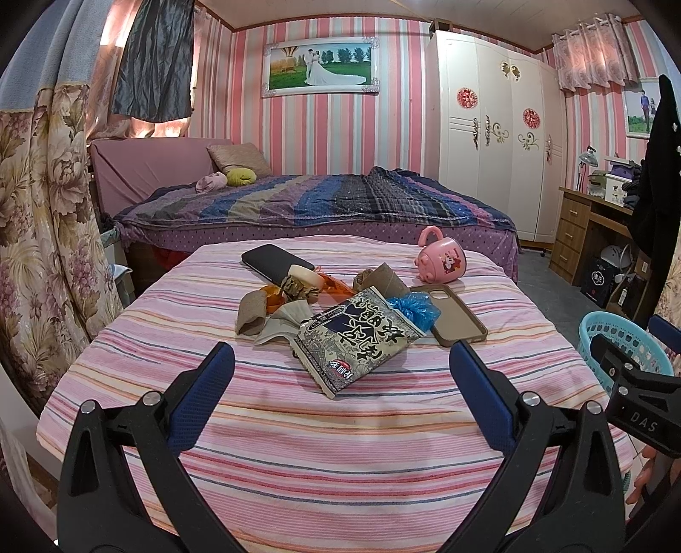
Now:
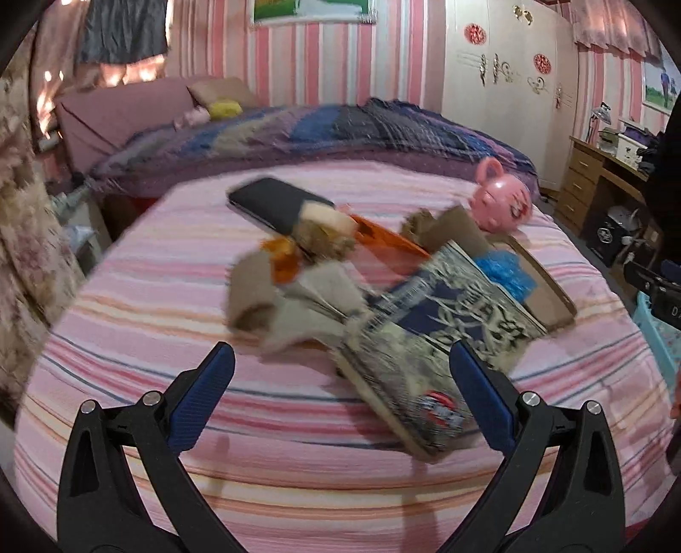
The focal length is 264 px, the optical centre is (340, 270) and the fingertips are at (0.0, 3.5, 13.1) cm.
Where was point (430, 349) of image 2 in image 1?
[340, 339]
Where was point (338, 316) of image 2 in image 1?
[297, 326]
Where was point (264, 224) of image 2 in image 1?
[264, 277]
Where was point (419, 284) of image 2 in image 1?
[341, 307]
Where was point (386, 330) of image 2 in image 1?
[318, 329]
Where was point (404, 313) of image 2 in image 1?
[328, 321]
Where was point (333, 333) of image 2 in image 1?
[293, 332]
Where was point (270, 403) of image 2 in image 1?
[254, 368]
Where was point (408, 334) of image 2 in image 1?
[330, 331]
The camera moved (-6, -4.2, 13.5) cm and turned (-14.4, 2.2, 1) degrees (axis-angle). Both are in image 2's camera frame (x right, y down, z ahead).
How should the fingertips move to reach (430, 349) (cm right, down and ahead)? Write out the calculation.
Same point in image 1: (340, 339)
Lens distortion: small
Without the rotation = (340, 339) rotated by (14.4, -2.2, -1) degrees = (331, 271)
Disparity in x = 331 - 430 = -99 px
Pixels from centre = 331 - 340 = -9 px
Depth = (focal length * move right - pixels from centre * move ahead) / disparity = (264 * (-6) - (-9) * 13.5) / (-99) = (-1584 - (-121.5)) / (-99) = -1462.5 / (-99) = 14.8 cm
Right of the camera ≈ 5.4 cm
Down from the camera ≈ 4.8 cm
From the fingertips = (right, down, depth) - fingertips = (5.4, 4.8, 14.8) - (0.0, 3.5, 13.1) = (5.4, 1.3, 1.7) cm
Is that point where the fingertips would close? no
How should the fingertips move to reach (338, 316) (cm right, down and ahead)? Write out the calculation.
Same point in image 1: (297, 326)
Lens distortion: small
Without the rotation = (297, 326) rotated by (14.4, -2.2, -1) degrees = (288, 260)
Disparity in y = 260 - 316 = -56 px
Pixels from centre = 260 - 270 = -10 px
Depth = (focal length * move down - pixels from centre * move ahead) / disparity = (264 * (-4.2) - (-10) * 13.5) / (-56) = (-1108.8 - (-135)) / (-56) = -973.8 / (-56) = 17.4 cm
Right of the camera = (x - centre x) * depth / focal length = (338 - 340) * 17.4 / 264 = -0.1 cm
Down from the camera = (y - centre y) * depth / focal length = (316 - 270) * 17.4 / 264 = 3.0 cm
From the fingertips = (right, down, depth) - fingertips = (-0.1, 3.0, 17.4) - (0.0, 3.5, 13.1) = (-0.1, -0.5, 4.3) cm
Is that point where the fingertips would close? no
